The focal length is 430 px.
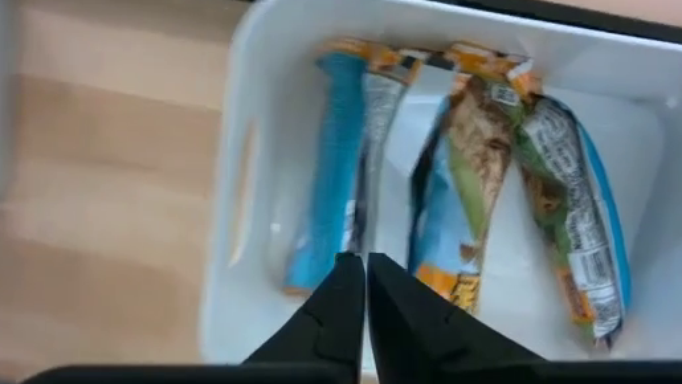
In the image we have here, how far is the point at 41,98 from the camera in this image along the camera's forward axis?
215 millimetres

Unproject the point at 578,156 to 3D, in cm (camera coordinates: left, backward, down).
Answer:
(-9.7, -17.8, -1.4)

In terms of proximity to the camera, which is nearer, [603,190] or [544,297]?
[603,190]

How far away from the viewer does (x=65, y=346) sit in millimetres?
239

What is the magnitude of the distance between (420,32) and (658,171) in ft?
0.46

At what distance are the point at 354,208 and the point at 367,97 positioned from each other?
0.144ft

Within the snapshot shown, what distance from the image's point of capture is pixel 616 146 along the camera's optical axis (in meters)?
0.20

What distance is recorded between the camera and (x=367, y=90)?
161 mm

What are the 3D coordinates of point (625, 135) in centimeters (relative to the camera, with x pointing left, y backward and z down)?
(-13.4, -20.4, -2.6)

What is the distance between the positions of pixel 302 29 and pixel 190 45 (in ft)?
0.27

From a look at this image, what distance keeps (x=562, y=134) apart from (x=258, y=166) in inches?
4.89

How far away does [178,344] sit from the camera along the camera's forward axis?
23.6 cm

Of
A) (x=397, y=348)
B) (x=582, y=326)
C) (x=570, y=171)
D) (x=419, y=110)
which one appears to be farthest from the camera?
(x=582, y=326)

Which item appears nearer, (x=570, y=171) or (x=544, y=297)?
(x=570, y=171)

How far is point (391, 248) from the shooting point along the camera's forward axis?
0.17m

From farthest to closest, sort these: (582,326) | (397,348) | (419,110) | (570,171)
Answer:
(582,326) > (570,171) > (419,110) > (397,348)

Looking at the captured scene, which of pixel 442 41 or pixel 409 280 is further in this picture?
pixel 442 41

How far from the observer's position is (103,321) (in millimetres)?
235

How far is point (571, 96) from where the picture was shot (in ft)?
0.66

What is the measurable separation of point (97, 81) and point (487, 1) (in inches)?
7.46

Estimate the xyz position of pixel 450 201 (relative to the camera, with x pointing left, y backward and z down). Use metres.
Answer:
(-0.043, -0.168, 0.004)

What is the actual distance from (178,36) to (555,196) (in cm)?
19.0

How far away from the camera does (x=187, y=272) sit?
0.23m
